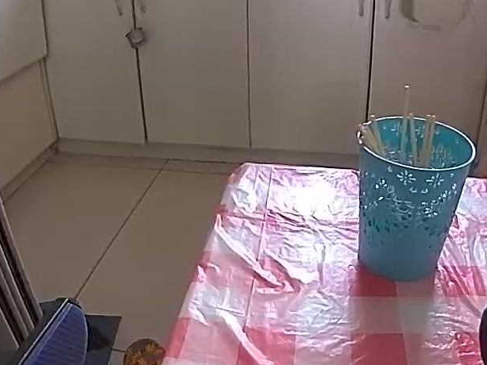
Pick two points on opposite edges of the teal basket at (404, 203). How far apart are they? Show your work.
Real span ≈ 11.1 cm
Opposite edges: (359, 181), (454, 214)
Apparent span = √((454 - 359)² + (214 - 181)²) = 101 px
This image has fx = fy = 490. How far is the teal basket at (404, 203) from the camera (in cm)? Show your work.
Depth = focal length × real span / apparent span = 490 × 11.1 / 101 = 53.9 cm
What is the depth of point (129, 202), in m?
1.488
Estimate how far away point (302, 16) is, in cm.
140.0
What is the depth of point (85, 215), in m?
1.420
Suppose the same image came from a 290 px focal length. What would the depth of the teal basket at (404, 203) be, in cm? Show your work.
Depth = focal length × real span / apparent span = 290 × 11.1 / 101 = 31.9 cm
